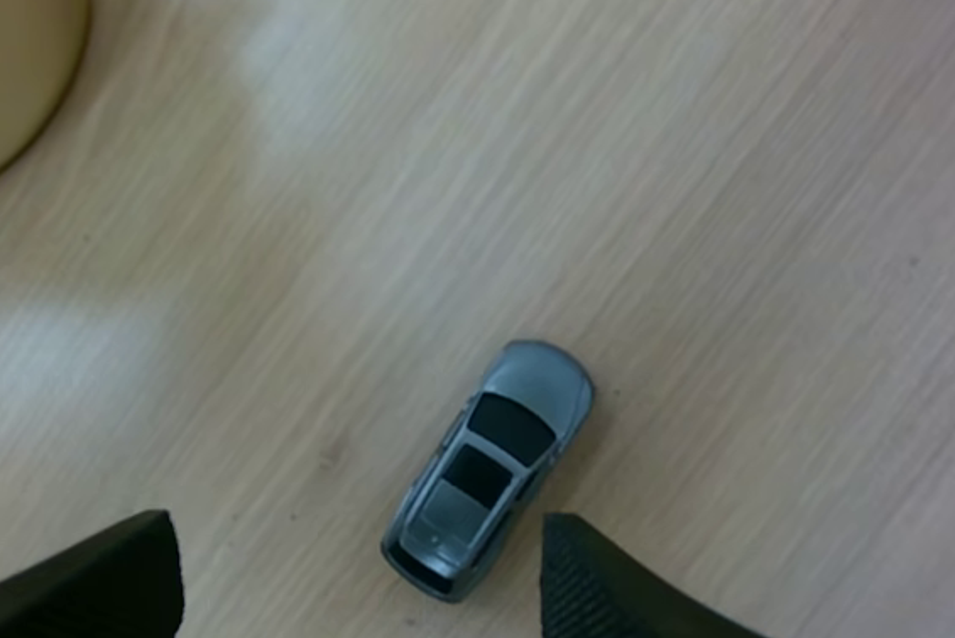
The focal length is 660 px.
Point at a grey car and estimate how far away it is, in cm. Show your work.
Pixel: (489, 467)
Edge pixels: (414, 583), (563, 351)
Size in pixels = sqrt((563 - 414)**2 + (583 - 351)**2) = 276 px
Actual size ~ 6.6 cm
Distance = focal length * actual size / size in pixels = 660 * 6.6 / 276 = 15.8 cm
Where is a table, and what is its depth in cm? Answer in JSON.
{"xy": [768, 203], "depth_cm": 16.8}
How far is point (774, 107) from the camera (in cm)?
17.2
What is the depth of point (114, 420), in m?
0.203
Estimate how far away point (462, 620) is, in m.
0.167
